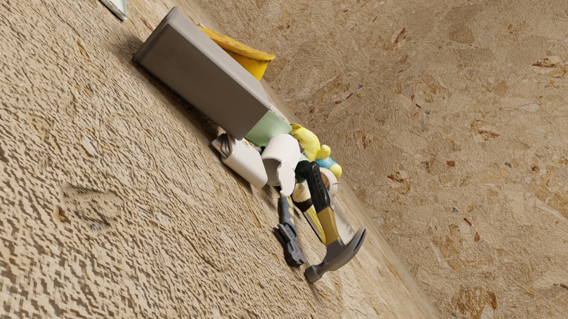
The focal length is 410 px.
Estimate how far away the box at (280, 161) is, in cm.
82.9
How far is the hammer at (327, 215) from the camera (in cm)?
78.5
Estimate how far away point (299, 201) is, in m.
0.893
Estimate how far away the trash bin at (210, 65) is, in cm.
74.2
